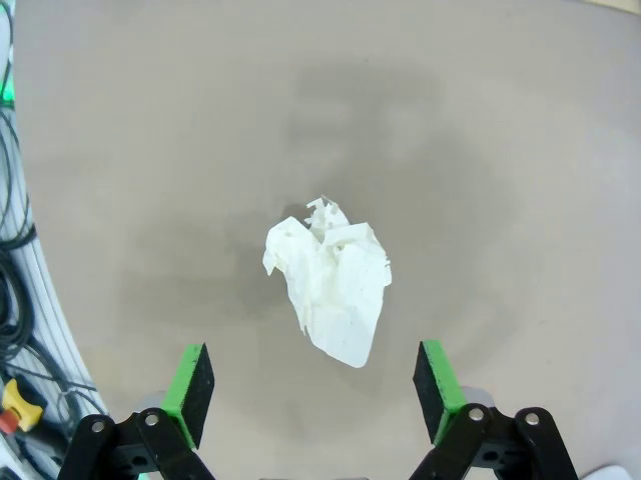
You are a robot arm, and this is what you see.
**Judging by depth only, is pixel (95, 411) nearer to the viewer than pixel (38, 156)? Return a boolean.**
false

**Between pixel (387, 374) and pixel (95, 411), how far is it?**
Around 49.2 cm.

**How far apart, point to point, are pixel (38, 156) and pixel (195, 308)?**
Roughly 17.7 cm.

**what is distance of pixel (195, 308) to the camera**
The camera is 23.5 cm from pixel (195, 308).

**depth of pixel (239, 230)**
It's 21.8 cm away.

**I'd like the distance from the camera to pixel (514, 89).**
Approximately 18.1 cm.

